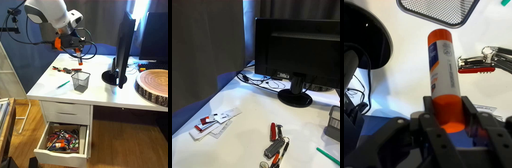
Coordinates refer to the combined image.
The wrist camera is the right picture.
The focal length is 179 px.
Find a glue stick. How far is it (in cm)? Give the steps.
Location: (444, 67)
Opposite edges: (430, 82), (458, 79)
Span in pixels = √((458 − 430)² + (82 − 79)²) = 28 px
Physical span ≈ 2.6 cm
Distance from the camera = focal length × physical span ÷ span in pixels = 179 × 2.6 ÷ 28 = 16.6 cm
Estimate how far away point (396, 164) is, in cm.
11.4
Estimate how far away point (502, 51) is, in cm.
39.4
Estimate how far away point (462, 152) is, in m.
0.094
